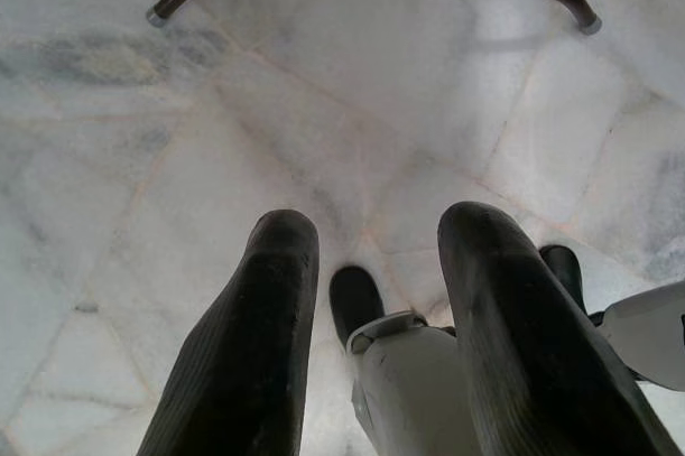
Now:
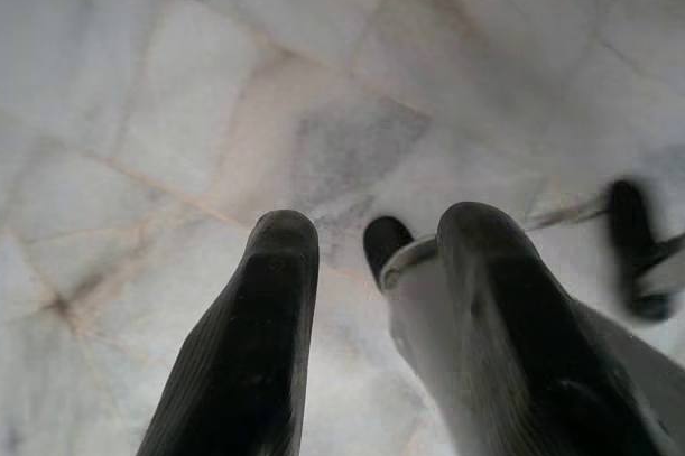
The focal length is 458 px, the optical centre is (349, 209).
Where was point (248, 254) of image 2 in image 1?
on the gripper
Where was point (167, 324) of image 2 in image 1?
[3, 361]
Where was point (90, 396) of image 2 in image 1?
out of view
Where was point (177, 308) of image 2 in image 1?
[16, 345]
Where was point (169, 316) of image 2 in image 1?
[7, 353]
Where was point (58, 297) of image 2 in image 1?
out of view
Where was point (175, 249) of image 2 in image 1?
[22, 283]
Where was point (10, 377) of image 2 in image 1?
out of view
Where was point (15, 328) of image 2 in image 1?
out of view
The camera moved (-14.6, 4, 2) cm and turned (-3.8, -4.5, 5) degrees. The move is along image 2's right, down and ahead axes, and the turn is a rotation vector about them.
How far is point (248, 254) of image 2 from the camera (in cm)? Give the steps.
In image 1: it moves with the camera, so can't triangulate
Estimated depth ≈ 8.2 cm
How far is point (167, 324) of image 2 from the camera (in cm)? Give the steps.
In image 1: (3, 361)
Lens distortion: small
Without the rotation = (3, 361) rotated by (3.8, 4.5, -5) degrees = (75, 347)
Parallax in x = 75 − 167 = -92 px
Pixels from centre = 75 − 349 = -274 px
Depth = (focal length × move right − pixels from centre × move ahead) ÷ parallax = (458 × (-14.6) − (-274) × 2) ÷ (-92) = (-6686.8 − (-548)) ÷ (-92) = -6138.8 ÷ (-92) = 66.7 cm
